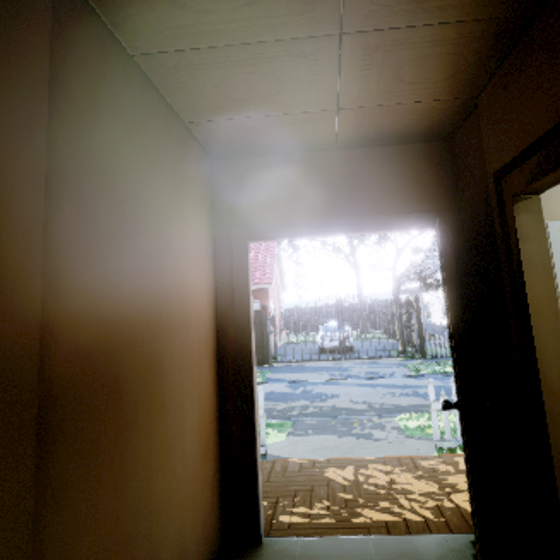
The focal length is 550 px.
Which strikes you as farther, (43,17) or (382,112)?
(382,112)

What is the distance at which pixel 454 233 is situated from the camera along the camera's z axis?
13.6 feet

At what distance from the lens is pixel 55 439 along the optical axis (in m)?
1.75

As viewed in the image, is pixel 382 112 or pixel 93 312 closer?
pixel 93 312

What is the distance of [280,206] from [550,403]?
2242mm

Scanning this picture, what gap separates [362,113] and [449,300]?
1.29 meters

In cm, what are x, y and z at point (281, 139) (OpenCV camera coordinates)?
(1, -105, 394)

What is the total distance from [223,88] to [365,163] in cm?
166

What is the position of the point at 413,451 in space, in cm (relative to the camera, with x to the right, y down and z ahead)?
(224, 278, 997)

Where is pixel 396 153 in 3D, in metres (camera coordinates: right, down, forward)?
(0.91, -1.01, 4.22)

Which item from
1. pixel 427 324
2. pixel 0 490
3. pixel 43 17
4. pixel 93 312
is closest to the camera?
pixel 0 490

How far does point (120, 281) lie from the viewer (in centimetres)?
229

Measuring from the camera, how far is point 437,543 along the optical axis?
13.3ft

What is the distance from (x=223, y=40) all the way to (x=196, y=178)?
147cm

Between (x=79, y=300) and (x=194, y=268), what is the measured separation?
1.70 meters

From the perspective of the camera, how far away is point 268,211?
4.29 metres

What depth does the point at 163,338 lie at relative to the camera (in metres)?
2.87

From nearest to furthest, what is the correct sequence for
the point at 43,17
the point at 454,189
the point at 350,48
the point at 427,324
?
the point at 43,17 → the point at 350,48 → the point at 454,189 → the point at 427,324

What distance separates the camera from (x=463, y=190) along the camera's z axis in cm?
404

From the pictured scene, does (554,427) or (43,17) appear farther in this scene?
(554,427)

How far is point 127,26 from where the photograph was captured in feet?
7.16

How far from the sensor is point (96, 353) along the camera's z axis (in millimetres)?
2051

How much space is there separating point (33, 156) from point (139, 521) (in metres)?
1.65
